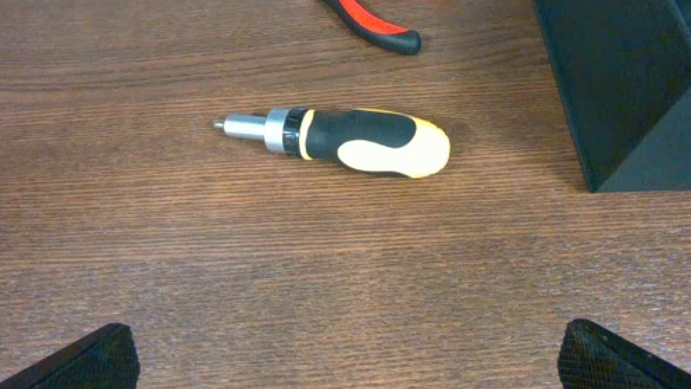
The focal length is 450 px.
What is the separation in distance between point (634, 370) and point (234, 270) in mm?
165

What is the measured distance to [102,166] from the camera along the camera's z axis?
0.237 metres

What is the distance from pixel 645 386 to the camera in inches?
2.71

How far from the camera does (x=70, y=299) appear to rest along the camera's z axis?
204 millimetres

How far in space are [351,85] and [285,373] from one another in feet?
0.495

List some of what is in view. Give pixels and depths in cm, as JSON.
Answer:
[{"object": "yellow-and-black screwdriver", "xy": [351, 141], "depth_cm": 20.0}]

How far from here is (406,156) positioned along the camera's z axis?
195 millimetres

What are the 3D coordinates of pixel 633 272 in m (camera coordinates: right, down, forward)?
(0.124, 0.034, 0.191)

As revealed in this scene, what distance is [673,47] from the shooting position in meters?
0.152

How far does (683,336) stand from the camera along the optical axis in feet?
0.582

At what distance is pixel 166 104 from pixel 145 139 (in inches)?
0.95

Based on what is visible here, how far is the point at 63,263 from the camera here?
0.698ft

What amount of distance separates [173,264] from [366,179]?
98mm

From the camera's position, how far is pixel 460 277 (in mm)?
196

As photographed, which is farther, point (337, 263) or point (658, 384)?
point (337, 263)

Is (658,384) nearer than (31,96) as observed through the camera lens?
Yes

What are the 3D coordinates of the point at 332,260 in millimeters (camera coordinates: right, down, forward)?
(-6, 30, 204)

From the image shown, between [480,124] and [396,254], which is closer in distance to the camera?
[396,254]
